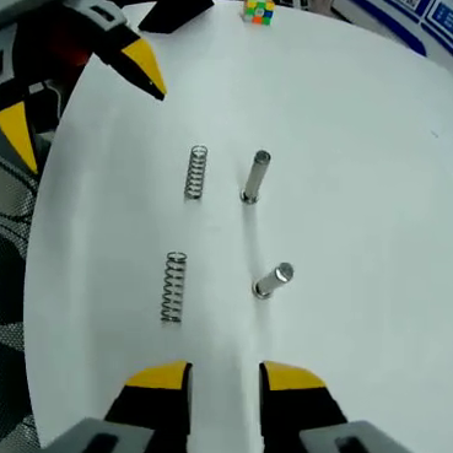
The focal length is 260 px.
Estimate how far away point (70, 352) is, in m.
0.165
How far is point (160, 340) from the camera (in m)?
0.178
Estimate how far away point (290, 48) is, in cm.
34.9
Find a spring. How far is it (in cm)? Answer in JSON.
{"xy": [177, 258], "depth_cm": 20.1}
